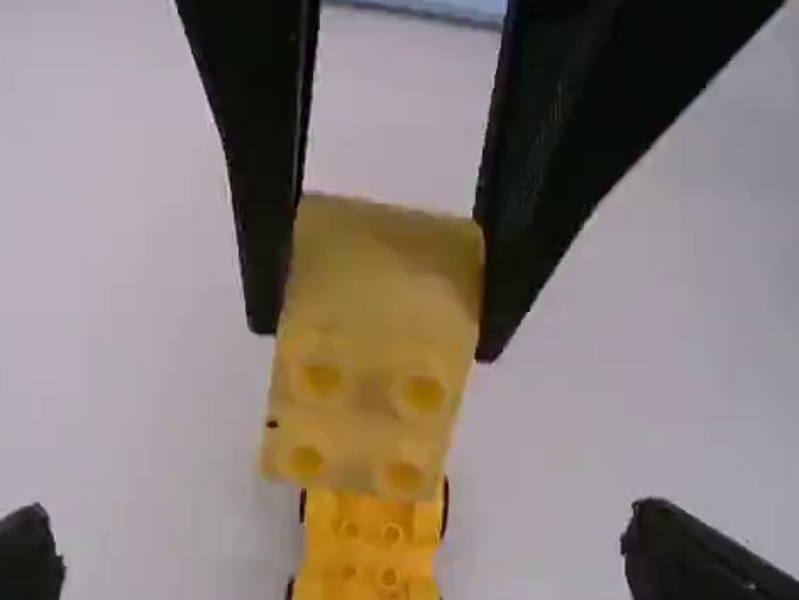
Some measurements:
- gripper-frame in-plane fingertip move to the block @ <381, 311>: right 0.6 centimeters, up 2.6 centimeters
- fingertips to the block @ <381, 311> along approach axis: 1.8 centimeters
